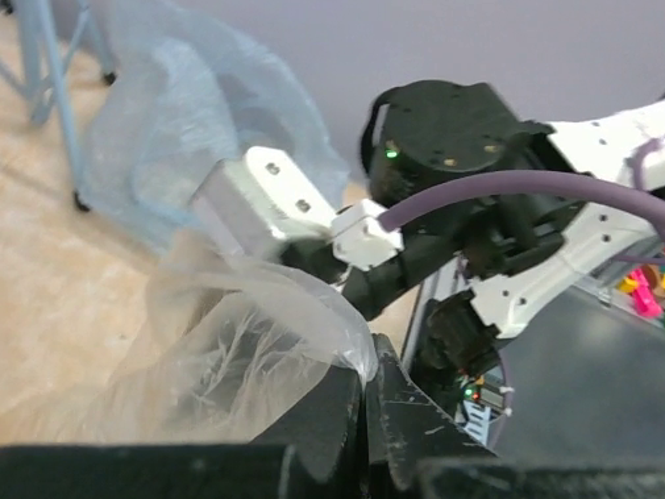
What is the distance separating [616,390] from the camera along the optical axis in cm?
79.0

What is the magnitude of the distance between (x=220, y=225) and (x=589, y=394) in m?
0.71

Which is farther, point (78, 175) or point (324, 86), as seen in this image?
point (324, 86)

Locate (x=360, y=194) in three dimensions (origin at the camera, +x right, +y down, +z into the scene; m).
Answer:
(0.044, -0.085, 0.887)

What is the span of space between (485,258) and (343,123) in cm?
60.5

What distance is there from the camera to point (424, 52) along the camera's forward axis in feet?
2.49

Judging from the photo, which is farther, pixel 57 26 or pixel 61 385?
pixel 57 26

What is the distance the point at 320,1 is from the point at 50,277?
1.561ft

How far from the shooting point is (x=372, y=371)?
115mm

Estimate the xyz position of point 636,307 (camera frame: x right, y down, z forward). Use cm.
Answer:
(50.2, 9.5, 90.2)

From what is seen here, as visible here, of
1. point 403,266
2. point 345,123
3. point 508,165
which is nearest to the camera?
point 508,165

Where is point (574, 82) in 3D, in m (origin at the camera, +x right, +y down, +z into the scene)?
(0.312, -0.215, 0.720)

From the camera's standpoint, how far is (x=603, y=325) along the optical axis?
2.818ft

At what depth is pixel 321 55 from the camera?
2.670 feet

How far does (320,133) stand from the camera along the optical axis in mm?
695

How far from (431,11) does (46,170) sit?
0.52 meters

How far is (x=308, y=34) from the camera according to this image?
796mm

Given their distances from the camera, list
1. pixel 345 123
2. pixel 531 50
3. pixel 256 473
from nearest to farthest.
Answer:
pixel 256 473 → pixel 531 50 → pixel 345 123

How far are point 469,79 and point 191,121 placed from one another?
37.2 cm

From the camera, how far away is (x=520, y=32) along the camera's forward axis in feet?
2.30

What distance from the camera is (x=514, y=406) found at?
28.42 inches

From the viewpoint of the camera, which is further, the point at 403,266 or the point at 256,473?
the point at 403,266

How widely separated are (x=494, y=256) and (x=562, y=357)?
566mm
